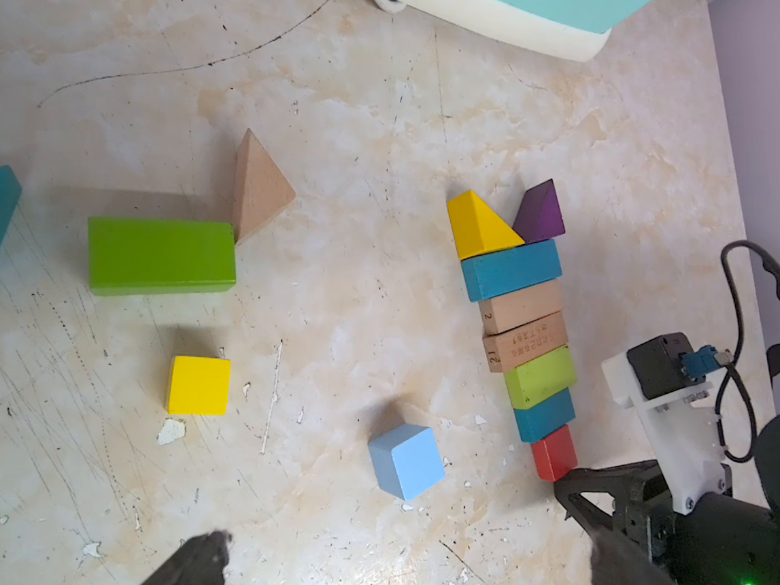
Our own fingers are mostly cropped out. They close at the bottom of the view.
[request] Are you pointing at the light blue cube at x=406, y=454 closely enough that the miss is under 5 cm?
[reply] nope
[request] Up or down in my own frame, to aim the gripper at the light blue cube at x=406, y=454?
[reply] down
